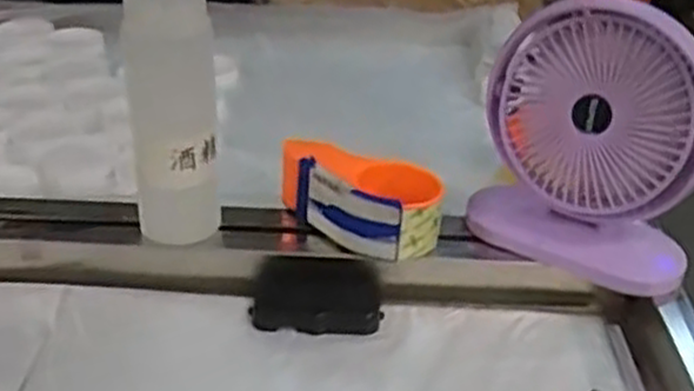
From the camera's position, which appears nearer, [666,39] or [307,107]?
[666,39]

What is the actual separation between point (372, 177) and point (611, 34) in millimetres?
238

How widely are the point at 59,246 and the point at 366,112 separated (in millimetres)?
518

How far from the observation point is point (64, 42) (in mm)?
1241

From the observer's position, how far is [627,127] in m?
0.704

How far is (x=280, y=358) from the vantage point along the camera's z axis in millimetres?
698

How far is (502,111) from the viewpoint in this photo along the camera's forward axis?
2.482ft

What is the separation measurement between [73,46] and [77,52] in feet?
0.055

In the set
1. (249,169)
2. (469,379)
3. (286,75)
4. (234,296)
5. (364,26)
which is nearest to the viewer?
(469,379)

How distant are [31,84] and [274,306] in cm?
55.6

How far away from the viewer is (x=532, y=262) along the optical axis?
0.762m

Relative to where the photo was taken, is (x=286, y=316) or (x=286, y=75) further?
(x=286, y=75)

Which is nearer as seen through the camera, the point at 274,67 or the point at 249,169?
the point at 249,169

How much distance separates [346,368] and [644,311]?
0.268 metres

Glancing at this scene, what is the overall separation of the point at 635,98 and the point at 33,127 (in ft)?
2.213

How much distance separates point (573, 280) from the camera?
76.4 cm

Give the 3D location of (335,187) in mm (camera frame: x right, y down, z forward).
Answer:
(-10, -7, 755)

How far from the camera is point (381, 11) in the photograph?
1.362 m

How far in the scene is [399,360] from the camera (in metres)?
0.693

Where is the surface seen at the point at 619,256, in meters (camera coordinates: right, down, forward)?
(0.238, 0.053, 0.745)

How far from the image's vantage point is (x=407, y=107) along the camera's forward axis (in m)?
1.189

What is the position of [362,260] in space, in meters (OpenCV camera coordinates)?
(0.014, 0.057, 0.758)

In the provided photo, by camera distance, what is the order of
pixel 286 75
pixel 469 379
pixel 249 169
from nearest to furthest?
pixel 469 379
pixel 249 169
pixel 286 75
